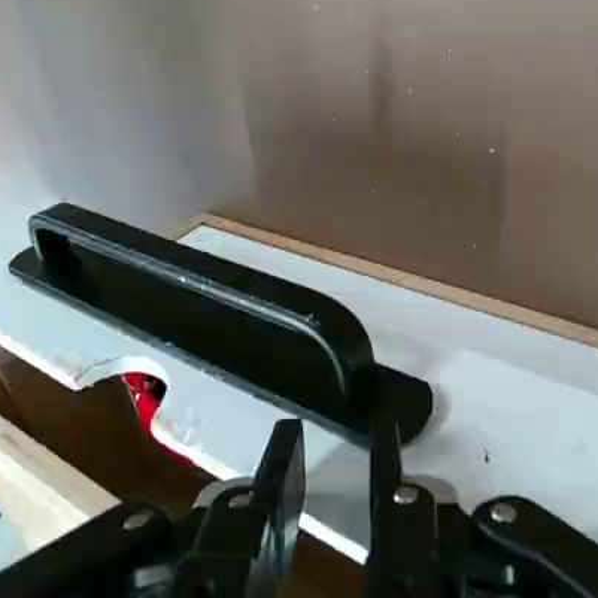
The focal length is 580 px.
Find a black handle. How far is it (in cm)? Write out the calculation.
Position in the image: (212, 316)
Endpoints: (205, 371), (252, 271)
Size in the image = √((252 − 205)² + (371 − 271)²) = 110 px
Real size ≈ 4.0 cm
Depth = focal length × real size / size in the image = 580 × 4.0 / 110 = 21.1 cm
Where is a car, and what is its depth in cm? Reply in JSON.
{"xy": [140, 400], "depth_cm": 25.5}
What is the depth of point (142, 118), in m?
0.427
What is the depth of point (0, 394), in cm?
31.9
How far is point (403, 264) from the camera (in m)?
0.357
